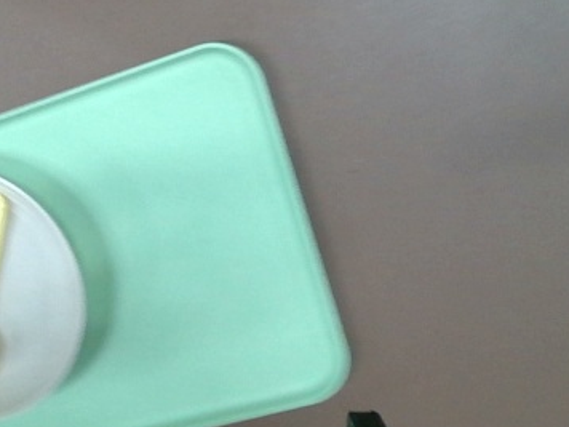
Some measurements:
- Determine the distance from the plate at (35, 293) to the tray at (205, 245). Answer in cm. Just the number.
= 13.4
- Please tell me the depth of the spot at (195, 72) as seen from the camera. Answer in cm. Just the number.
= 42.0
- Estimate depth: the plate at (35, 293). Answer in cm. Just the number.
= 44.6
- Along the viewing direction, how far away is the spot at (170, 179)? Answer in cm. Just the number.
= 43.4
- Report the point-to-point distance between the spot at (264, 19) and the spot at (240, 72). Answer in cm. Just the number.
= 3.9
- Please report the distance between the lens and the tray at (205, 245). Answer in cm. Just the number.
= 44.3
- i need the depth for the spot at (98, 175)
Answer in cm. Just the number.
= 43.4
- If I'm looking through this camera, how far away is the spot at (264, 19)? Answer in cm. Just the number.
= 41.6
